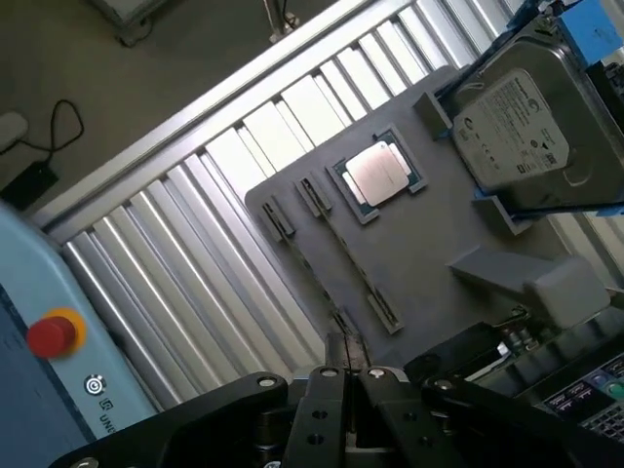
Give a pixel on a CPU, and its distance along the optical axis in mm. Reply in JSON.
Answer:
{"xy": [380, 174], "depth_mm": 306}

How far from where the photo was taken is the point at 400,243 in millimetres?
322

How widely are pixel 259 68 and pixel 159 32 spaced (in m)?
1.103

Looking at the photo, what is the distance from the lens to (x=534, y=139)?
21.8 centimetres

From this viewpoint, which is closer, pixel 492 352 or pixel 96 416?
pixel 492 352

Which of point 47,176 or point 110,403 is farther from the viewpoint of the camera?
point 47,176

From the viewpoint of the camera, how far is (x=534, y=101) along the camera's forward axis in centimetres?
20.1

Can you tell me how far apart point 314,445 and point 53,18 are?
1.608 m

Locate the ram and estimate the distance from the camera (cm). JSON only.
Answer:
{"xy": [358, 262], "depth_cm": 31.9}

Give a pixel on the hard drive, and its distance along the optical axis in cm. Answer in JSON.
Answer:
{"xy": [517, 127], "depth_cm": 22.5}

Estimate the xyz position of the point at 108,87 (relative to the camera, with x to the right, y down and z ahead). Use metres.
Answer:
(-0.651, -0.486, 1.221)

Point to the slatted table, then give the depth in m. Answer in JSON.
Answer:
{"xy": [195, 253], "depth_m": 0.338}

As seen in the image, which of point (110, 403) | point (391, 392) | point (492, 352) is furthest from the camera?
point (110, 403)

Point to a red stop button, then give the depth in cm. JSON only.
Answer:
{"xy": [51, 334], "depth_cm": 27.9}

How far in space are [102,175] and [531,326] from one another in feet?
1.179

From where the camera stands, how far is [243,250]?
13.23 inches

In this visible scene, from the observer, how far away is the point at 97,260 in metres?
0.340

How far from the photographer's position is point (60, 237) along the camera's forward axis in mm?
339

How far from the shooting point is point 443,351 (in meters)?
0.284

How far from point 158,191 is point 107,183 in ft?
0.154

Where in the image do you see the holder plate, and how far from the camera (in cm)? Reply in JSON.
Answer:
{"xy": [429, 244], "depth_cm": 32.1}

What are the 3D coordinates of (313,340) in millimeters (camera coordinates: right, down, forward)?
(2, 89, 335)

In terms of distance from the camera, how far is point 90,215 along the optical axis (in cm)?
33.9
